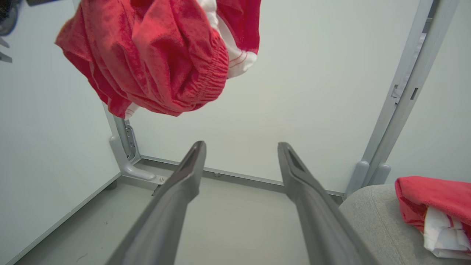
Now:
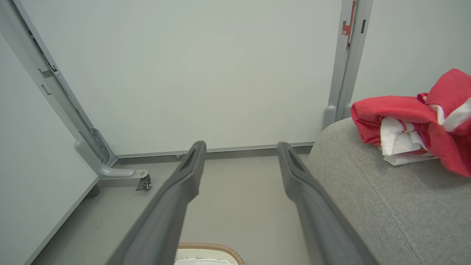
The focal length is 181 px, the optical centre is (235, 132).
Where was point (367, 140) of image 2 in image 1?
[409, 221]
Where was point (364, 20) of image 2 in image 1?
[416, 87]
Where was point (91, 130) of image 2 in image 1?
[127, 126]
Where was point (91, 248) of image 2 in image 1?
[96, 243]
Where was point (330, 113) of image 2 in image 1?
[361, 169]
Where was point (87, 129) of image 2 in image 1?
[123, 125]
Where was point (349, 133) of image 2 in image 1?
[388, 205]
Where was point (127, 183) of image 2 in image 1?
[144, 185]
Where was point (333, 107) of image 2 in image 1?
[366, 163]
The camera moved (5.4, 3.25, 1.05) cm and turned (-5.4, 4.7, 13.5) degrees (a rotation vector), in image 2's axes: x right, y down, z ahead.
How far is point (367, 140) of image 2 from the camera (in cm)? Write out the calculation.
Match in image 1: (409, 221)
Lens distortion: too large to triangulate
Estimated depth ≈ 27.5 cm
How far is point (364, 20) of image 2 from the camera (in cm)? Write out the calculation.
Match in image 1: (416, 87)
Lens distortion: too large to triangulate
Estimated depth ≈ 46.6 cm
